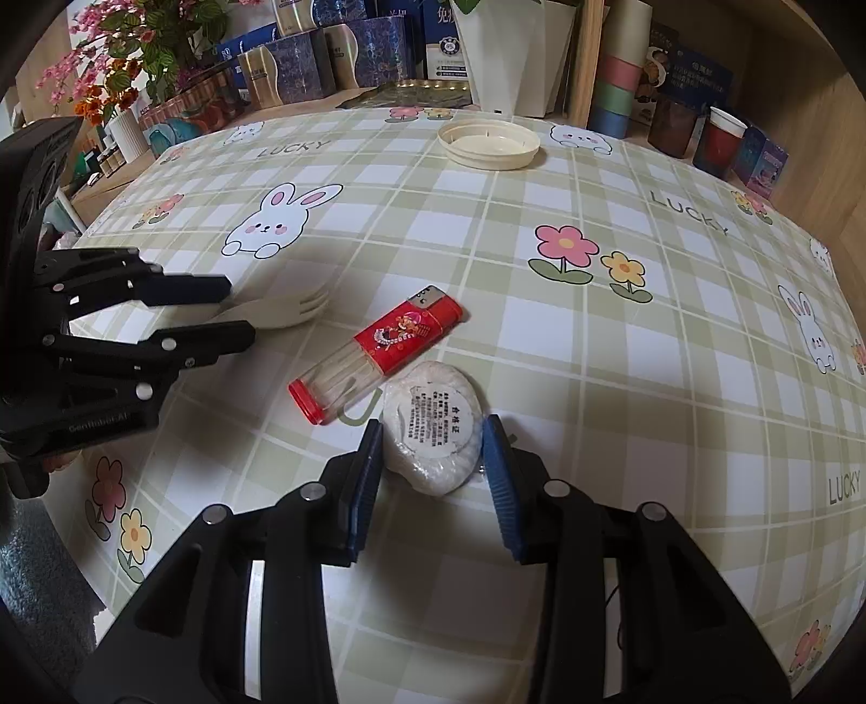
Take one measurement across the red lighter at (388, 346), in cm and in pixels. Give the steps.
Physical size ≈ 8.5 cm
Opposite edges: (299, 410), (454, 299)
Size in pixels = √((454 − 299)² + (410 − 299)²) = 191 px
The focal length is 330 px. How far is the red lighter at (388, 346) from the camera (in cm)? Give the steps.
Depth = focal length × physical size / size in pixels = 330 × 8.5 / 191 = 14.7 cm
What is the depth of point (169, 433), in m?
0.130
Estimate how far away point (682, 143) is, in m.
0.330
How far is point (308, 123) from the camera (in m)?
0.341
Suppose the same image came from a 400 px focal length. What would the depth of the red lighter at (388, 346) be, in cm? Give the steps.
Depth = focal length × physical size / size in pixels = 400 × 8.5 / 191 = 17.8 cm
